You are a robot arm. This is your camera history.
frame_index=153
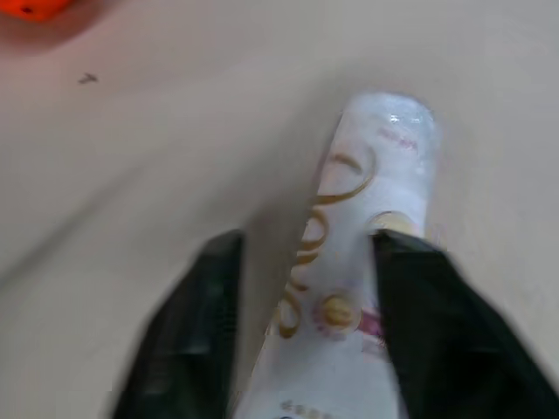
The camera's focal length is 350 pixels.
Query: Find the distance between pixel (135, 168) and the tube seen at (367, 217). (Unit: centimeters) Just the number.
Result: 10.1
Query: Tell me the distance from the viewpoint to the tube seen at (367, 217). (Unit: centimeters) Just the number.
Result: 11.4
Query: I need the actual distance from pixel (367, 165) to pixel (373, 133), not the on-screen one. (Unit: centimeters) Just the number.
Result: 1.4
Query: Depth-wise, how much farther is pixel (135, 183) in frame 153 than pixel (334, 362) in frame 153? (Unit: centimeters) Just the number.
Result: 5.3
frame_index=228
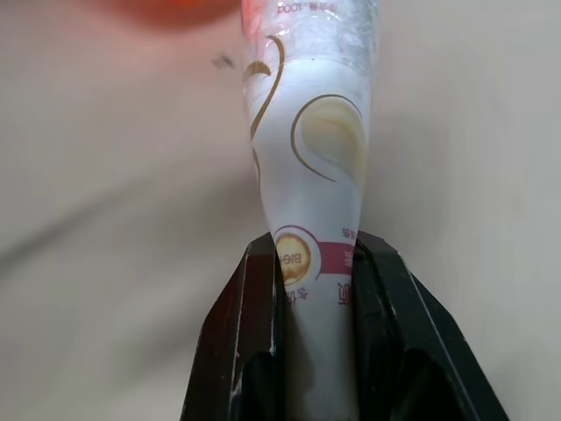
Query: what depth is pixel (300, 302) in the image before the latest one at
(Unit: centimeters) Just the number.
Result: 10.5
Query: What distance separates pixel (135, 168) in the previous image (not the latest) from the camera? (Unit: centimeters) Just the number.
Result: 15.1
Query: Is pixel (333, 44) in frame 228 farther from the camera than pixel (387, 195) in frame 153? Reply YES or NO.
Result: NO
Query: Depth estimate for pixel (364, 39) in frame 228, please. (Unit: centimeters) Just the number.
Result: 8.8
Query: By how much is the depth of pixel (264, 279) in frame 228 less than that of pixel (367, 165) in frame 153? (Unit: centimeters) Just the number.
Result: 5.5
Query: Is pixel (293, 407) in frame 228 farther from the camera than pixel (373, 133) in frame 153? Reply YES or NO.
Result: NO
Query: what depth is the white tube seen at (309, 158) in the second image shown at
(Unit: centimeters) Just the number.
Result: 7.3
